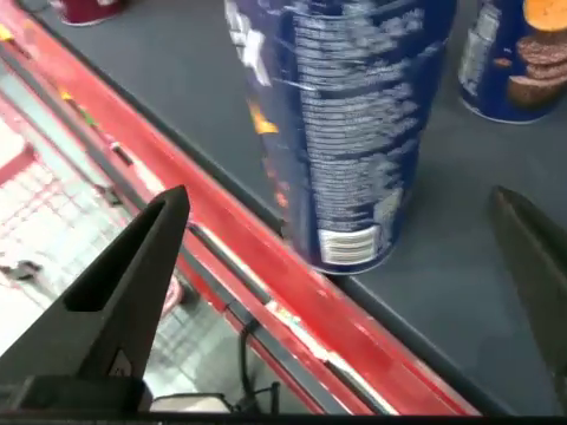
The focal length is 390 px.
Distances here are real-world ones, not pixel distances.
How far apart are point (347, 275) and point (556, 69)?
163mm

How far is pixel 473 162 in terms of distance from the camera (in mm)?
230

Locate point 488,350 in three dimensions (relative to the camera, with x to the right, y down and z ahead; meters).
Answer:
(0.096, 0.065, 0.176)

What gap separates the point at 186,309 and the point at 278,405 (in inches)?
15.83

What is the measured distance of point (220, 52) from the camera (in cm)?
34.5

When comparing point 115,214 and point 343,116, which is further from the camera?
point 115,214

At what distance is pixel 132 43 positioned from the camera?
36.7cm

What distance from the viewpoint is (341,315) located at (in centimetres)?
20.0

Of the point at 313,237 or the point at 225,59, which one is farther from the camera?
the point at 225,59

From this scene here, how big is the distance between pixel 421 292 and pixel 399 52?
0.136 meters

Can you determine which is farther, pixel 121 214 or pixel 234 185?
pixel 121 214

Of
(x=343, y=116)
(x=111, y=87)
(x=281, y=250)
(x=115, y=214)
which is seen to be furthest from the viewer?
(x=115, y=214)

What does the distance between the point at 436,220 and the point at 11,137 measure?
2.181 feet

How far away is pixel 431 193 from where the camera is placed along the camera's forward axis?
8.76 inches

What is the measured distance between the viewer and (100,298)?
0.083m

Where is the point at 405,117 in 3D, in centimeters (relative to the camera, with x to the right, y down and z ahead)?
(3.6, -2.8, 11.4)

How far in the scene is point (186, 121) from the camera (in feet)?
0.988

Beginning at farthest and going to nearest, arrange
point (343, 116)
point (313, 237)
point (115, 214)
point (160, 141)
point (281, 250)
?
1. point (115, 214)
2. point (160, 141)
3. point (281, 250)
4. point (313, 237)
5. point (343, 116)

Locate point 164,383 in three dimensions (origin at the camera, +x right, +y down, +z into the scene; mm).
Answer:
(-328, 473, 1092)

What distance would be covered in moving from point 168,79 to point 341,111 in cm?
26.7

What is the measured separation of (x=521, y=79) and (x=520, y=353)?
0.152 metres

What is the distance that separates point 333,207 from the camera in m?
0.146

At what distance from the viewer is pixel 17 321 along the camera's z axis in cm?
119.4
